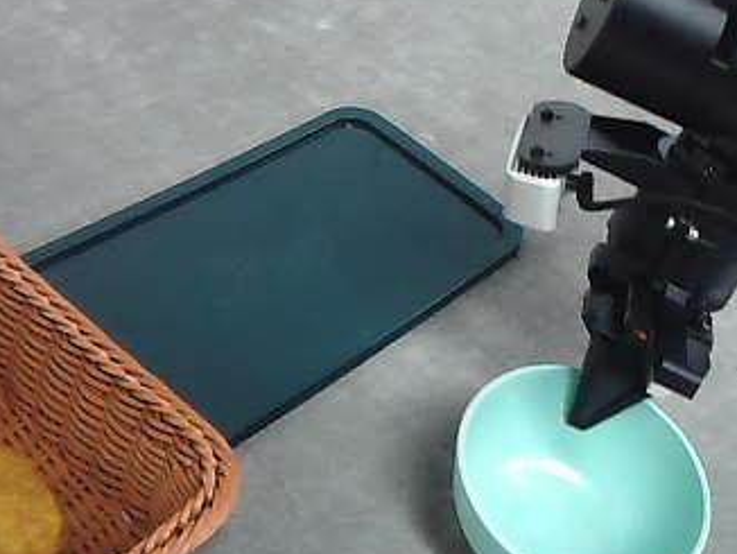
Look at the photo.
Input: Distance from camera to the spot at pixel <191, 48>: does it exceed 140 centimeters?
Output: no
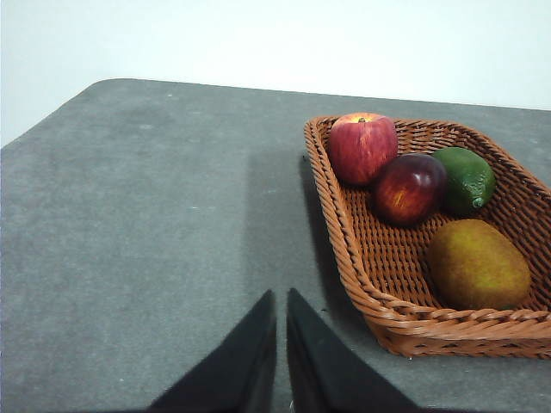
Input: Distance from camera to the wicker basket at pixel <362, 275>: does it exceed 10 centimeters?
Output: yes
